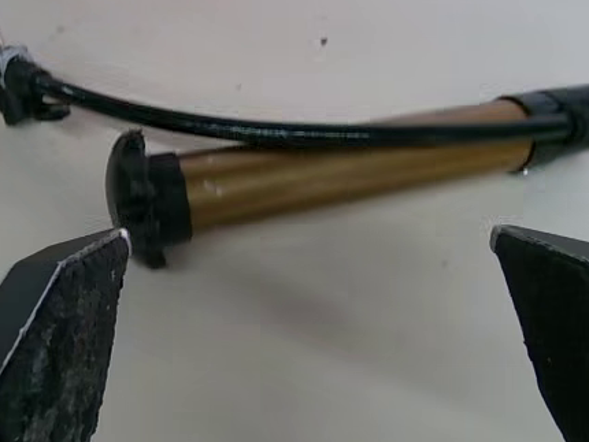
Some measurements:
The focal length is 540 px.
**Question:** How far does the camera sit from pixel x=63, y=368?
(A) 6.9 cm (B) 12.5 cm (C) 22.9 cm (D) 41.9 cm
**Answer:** A

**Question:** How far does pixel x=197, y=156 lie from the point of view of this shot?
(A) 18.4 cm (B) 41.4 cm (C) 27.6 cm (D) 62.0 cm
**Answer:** A

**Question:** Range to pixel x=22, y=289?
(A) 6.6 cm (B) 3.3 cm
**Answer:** A

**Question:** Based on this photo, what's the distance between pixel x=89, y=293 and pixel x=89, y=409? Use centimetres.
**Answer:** 1.7 cm

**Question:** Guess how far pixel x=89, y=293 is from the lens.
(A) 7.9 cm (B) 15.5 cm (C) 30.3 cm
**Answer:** A

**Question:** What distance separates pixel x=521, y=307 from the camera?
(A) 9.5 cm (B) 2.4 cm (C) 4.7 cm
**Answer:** A

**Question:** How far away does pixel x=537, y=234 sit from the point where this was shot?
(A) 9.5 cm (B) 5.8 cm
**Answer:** A

